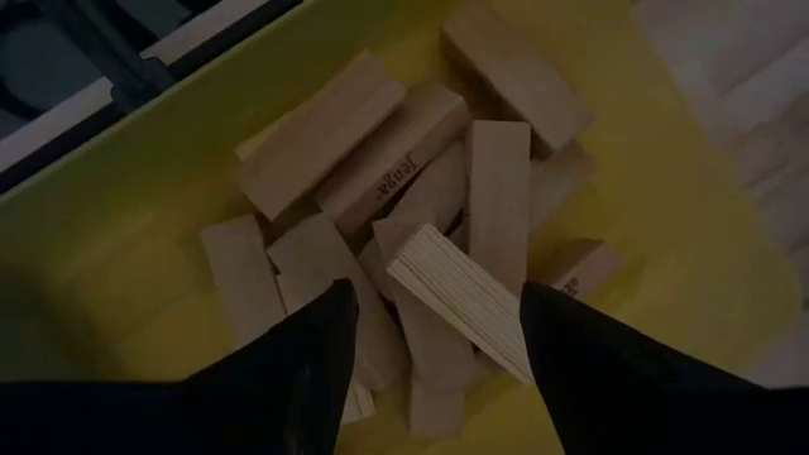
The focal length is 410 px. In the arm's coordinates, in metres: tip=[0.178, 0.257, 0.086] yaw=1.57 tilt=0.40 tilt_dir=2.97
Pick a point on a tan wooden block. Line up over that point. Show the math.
Tan wooden block: at (243, 271)
Going straight down, the gripper lands at: (427, 288)
Error right in the image ≈ -0.076 m
Error up in the image ≈ 0.006 m
Image right, in the arm's axes = (cos(yaw), sin(yaw)) = (cos(1.57), sin(1.57)) = (0.001, 1.000)
Image up, in the arm's axes = (-sin(yaw), cos(yaw)) = (-1.000, 0.001)
Move = error right × image right + error up × image up = -0.076 × (0.001, 1.000) + 0.006 × (-1.000, 0.001) = (-0.006, -0.076) m
New position = tip + move = (0.178, 0.257) + (-0.006, -0.076) = (0.172, 0.181) m
Distance to move = √((-0.006)² + (-0.076)²) = 0.076 m
Lined up before moving (within 0.02 m)? 0.076 ≥ 0.02, so no
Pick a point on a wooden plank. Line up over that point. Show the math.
Wooden plank: at (498, 140)
Going straight down, the gripper lands at: (427, 288)
Error right in the image ≈ 0.031 m
Error up in the image ≈ 0.059 m
Image right, in the arm's axes = (cos(yaw), sin(yaw)) = (cos(1.57), sin(1.57)) = (0.001, 1.000)
Image up, in the arm's axes = (-sin(yaw), cos(yaw)) = (-1.000, 0.001)
Move = error right × image right + error up × image up = 0.031 × (0.001, 1.000) + 0.059 × (-1.000, 0.001) = (-0.059, 0.031) m
New position = tip + move = (0.178, 0.257) + (-0.059, 0.031) = (0.119, 0.288) m
Distance to move = √((-0.059)² + 0.031²) = 0.067 m
Lined up before moving (within 0.02 m)? 0.067 ≥ 0.02, so no
